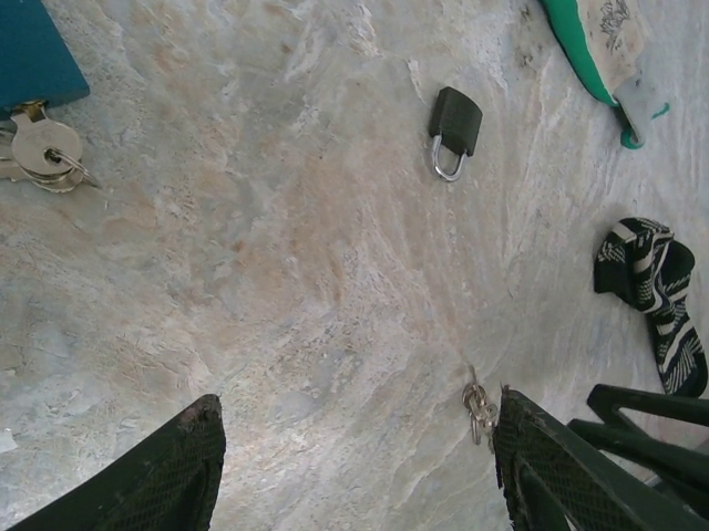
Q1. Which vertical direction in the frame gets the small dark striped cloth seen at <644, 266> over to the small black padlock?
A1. up

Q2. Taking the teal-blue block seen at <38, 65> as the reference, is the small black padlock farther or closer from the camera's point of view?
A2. farther

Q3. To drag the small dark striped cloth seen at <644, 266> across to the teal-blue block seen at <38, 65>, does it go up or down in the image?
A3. up

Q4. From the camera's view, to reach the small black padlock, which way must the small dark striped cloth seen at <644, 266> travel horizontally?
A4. left

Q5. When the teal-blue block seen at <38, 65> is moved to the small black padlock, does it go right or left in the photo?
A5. right

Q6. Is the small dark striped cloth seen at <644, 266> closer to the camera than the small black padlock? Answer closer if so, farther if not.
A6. farther

